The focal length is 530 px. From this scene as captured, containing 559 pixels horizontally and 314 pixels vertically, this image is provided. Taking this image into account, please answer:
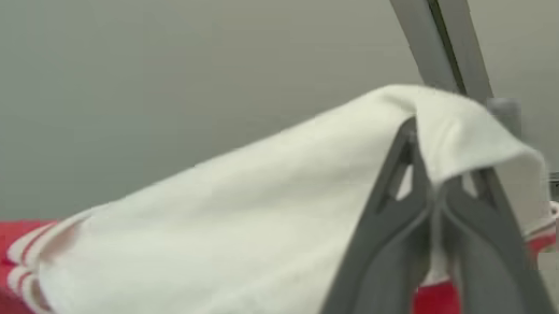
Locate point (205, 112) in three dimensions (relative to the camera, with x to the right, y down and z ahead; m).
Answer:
(-0.091, -0.058, 0.721)

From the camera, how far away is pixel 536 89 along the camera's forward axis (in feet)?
1.935

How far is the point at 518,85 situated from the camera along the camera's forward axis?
59.1 cm

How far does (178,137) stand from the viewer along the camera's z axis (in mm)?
762

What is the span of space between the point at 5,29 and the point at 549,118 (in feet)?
2.147

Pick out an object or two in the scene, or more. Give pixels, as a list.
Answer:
- white sleeve (214, 271)

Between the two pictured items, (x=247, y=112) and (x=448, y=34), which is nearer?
(x=448, y=34)

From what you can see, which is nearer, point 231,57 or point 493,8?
point 493,8

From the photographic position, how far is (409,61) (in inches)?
23.77

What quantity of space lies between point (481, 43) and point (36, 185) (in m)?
0.675

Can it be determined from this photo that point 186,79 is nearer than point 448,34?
No

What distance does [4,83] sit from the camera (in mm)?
738

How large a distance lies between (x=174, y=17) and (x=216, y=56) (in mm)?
64

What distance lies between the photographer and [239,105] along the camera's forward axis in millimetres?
702

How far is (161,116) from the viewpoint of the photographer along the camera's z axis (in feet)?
2.424

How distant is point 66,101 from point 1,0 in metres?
0.147

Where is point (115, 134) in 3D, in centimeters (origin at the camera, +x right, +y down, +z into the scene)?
(-21.1, -3.2, 77.8)

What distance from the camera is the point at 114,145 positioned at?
2.607ft
